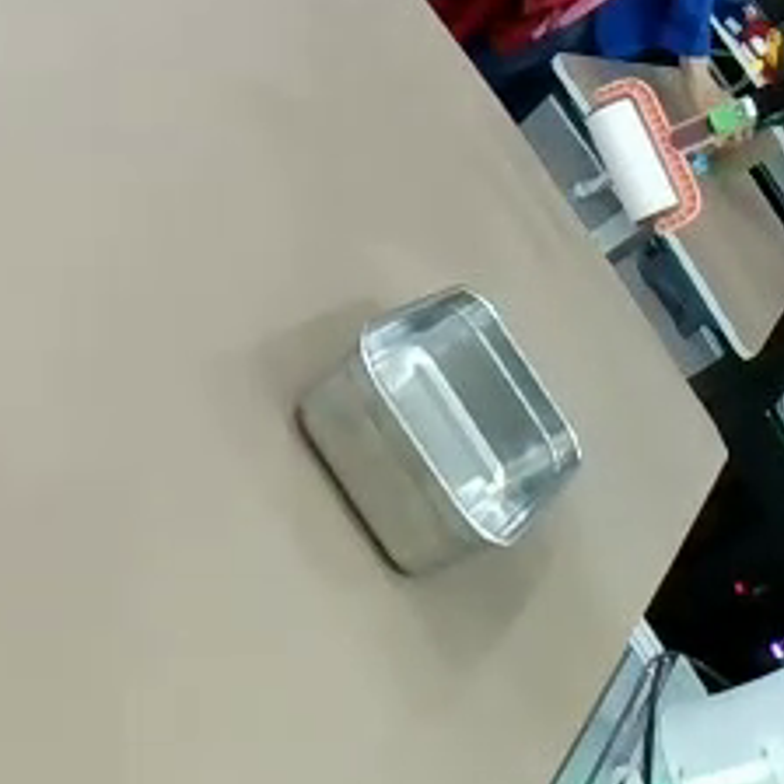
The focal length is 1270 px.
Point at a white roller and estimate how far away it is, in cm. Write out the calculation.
Position in the image: (628, 148)
Opposite edges: (606, 103), (656, 215)
Size in the image = √((656 − 606)² + (215 − 103)²) = 123 px
Physical size ≈ 10.5 cm
Distance from the camera = focal length × physical size ÷ size in the image = 1270 × 10.5 ÷ 123 = 108.4 cm
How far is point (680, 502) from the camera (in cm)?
100.1
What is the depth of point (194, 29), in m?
0.75
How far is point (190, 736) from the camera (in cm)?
46.6
